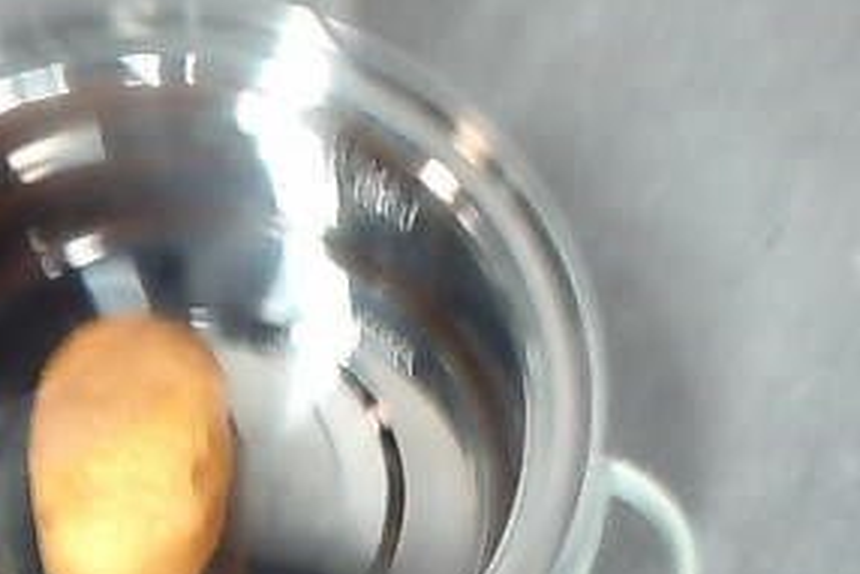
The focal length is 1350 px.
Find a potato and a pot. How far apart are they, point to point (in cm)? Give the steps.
Potato: at (130, 467), depth ≈ 37.6 cm
Pot: at (311, 491), depth ≈ 47.4 cm
Offset in the image plane ≈ 3.3 cm
Depth offset = 47.4 − 37.6 = 9.8 cm
Straight-line distance = √(offset in the image plane² + depth offset²) = √(3.3² + 9.8²) = 10.3 cm
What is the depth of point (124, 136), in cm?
41.3
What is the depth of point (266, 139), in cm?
41.4
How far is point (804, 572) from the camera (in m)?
0.510
